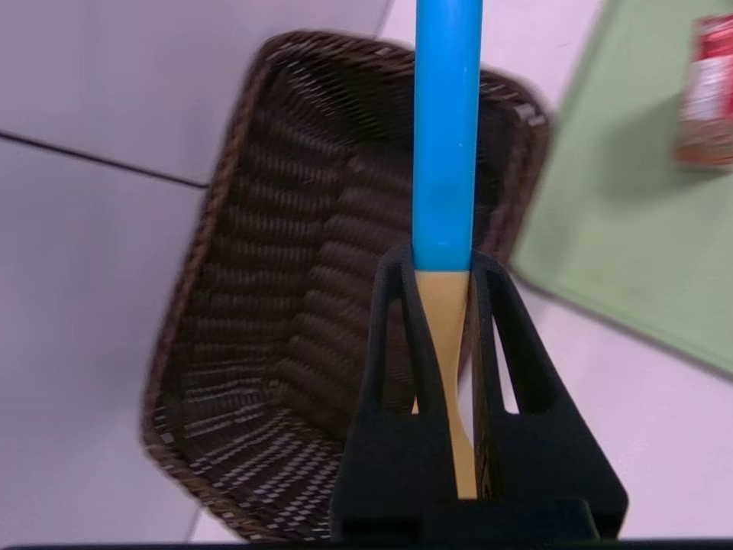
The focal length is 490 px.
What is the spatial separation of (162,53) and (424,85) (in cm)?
22.5

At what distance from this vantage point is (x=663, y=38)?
0.285 metres

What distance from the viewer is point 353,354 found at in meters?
0.381

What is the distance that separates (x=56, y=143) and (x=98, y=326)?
0.380ft

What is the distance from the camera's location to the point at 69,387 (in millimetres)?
322

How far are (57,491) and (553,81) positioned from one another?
43.4 cm

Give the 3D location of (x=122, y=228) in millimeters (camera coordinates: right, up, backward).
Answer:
(-145, 28, -306)

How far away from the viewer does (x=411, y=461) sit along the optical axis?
0.075 metres

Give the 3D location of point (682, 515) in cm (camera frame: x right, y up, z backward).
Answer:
(18.4, -14.0, -26.9)

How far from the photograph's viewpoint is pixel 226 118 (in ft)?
1.084

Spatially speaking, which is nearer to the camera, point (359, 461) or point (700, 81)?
point (359, 461)

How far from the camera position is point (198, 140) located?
32.2 centimetres

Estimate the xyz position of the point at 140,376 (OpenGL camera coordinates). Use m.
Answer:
(-0.159, -0.072, -0.361)

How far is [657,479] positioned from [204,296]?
30.8 cm

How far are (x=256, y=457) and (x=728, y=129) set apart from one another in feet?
1.116

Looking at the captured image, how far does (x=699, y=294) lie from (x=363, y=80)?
0.772 feet

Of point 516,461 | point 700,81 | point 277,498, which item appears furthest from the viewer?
point 277,498

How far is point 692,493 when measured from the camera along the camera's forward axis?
26.6 centimetres

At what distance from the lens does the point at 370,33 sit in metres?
0.396

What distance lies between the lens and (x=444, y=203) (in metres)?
0.117

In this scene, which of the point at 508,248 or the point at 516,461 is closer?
the point at 516,461

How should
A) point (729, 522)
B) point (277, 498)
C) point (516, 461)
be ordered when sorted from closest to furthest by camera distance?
point (516, 461) → point (729, 522) → point (277, 498)

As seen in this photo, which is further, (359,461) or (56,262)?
(56,262)
